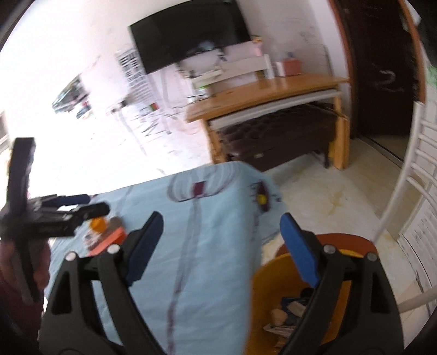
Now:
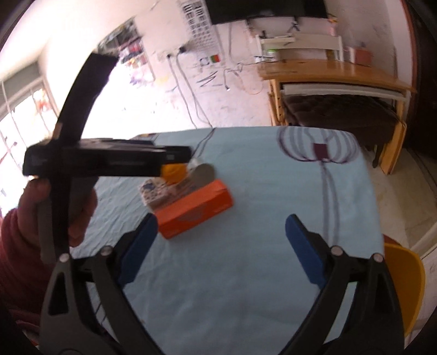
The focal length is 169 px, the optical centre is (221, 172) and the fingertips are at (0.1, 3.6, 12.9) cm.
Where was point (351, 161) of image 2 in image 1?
[223, 190]
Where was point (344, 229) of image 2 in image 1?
[198, 252]
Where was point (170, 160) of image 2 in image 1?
[86, 218]
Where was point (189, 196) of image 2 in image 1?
[105, 240]
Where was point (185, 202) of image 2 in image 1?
[103, 245]
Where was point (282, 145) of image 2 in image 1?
[170, 191]
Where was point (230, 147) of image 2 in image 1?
[138, 199]
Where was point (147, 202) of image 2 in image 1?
[86, 247]
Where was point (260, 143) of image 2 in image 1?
[158, 192]
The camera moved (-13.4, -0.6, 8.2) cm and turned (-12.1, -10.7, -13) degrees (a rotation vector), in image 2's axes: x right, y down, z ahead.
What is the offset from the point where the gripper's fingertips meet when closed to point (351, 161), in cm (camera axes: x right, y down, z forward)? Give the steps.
Match in image 1: (223, 190)
Lens distortion: too large to triangulate
Estimated depth ~ 19.0 cm
Right of the camera ~ 18.8 cm
Down from the camera ~ -1.5 cm
Offset = (right, down, depth) - fingertips = (18.8, -1.5, 19.0) - (0.1, 3.6, 12.9) = (18.7, -5.1, 6.1) cm
Would closing now pinch that exact spot? no
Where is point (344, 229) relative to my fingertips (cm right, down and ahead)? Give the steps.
Match in image 1: (198, 252)
Lens distortion: too large to triangulate
Estimated depth ~ 13.3 cm
Right of the camera ~ 12.7 cm
Down from the camera ~ 5.9 cm
Offset = (right, down, depth) - fingertips = (12.7, 5.9, 13.3) - (0.1, 3.6, 12.9) = (12.6, 2.3, 0.4) cm
Would closing now pinch that exact spot? no
